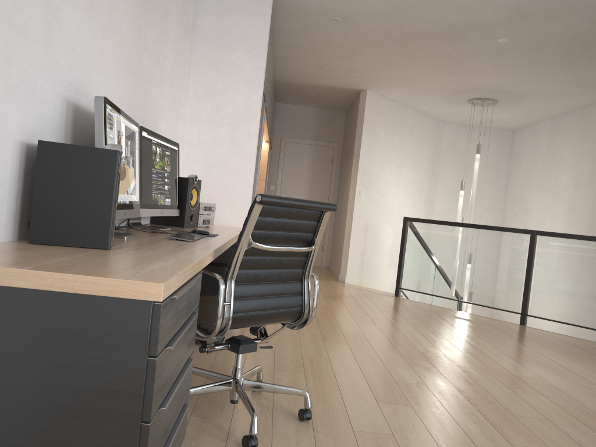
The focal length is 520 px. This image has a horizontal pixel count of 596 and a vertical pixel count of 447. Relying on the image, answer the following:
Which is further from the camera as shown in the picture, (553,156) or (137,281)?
(553,156)

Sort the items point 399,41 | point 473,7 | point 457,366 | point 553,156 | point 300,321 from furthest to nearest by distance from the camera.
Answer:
1. point 553,156
2. point 399,41
3. point 473,7
4. point 457,366
5. point 300,321

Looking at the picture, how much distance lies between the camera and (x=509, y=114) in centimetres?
769

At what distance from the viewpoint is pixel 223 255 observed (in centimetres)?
354

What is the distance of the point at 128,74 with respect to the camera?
104 inches

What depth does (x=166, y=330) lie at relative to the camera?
1250 millimetres

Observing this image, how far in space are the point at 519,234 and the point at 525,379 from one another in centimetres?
245

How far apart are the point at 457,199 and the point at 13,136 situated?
8.12 metres

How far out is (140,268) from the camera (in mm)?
1355

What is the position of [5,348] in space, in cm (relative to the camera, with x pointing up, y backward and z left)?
(-28, -115, 65)

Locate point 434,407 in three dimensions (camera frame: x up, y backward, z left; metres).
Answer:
(-0.96, -2.69, -0.71)

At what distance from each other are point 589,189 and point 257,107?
466cm

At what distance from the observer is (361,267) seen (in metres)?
7.46

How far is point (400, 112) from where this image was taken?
7.80 meters

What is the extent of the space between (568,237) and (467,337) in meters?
1.63

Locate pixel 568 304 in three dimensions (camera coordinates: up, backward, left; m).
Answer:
(-0.81, -5.12, -2.69)

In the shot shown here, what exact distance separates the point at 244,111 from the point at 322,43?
1743 millimetres

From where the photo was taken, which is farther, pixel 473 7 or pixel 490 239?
pixel 490 239

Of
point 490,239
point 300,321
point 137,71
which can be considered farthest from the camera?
point 490,239

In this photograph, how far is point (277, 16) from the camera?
15.6 ft

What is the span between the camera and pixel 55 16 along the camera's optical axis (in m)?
1.77

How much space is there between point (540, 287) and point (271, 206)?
13.9ft

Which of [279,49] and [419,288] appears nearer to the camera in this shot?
[279,49]
